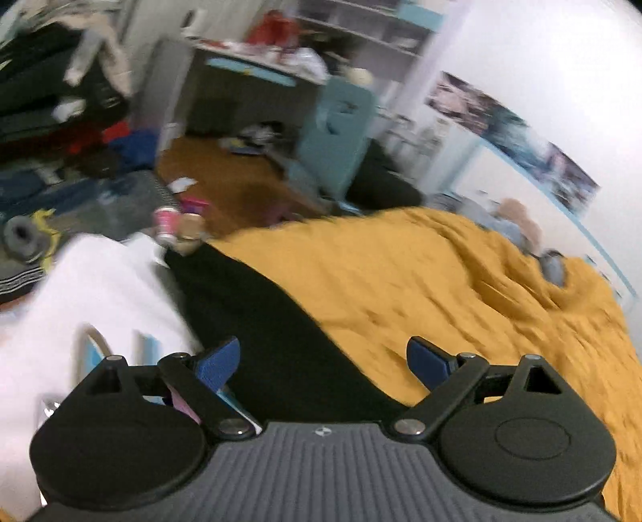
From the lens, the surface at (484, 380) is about 8 cm away.
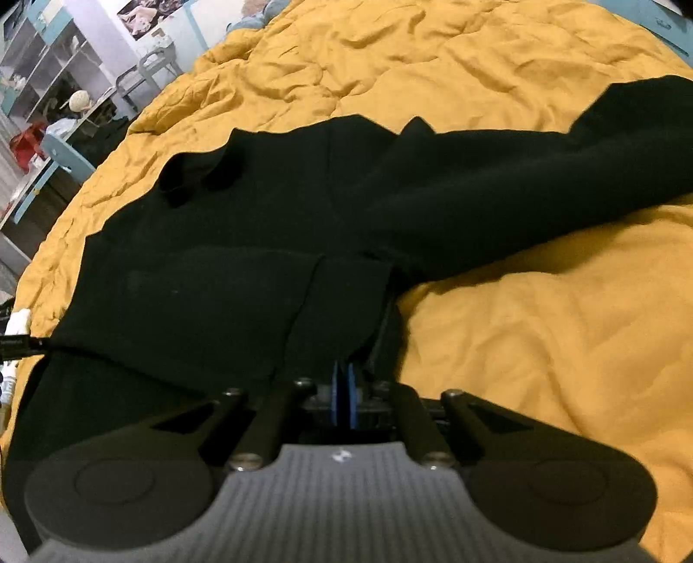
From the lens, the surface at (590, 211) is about 14 cm away.
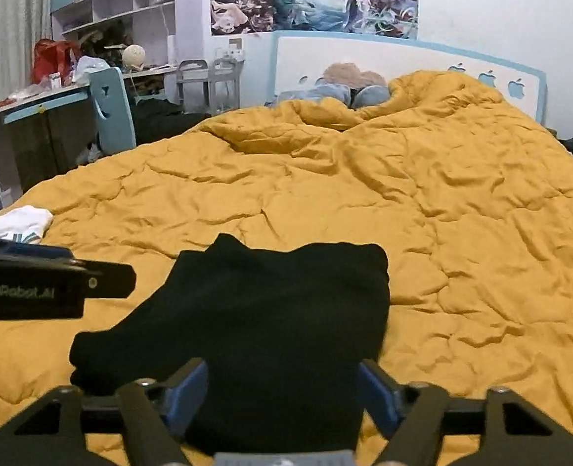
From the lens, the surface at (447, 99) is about 115 cm away.
